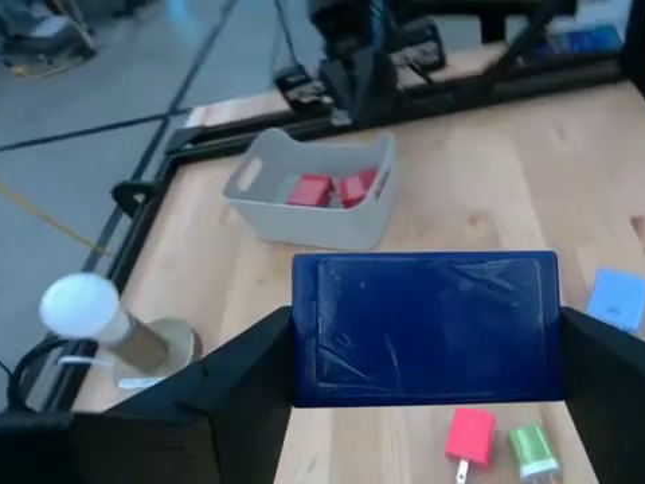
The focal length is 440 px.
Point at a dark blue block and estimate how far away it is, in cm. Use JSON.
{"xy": [429, 327], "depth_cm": 9.7}
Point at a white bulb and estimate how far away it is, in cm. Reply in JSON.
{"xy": [82, 313], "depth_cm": 37.9}
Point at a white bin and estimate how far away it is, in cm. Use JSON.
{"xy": [346, 229], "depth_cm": 49.1}
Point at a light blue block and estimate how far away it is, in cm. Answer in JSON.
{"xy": [620, 291], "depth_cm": 39.9}
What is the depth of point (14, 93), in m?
3.45
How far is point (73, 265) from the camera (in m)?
1.93
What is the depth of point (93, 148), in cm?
260.8
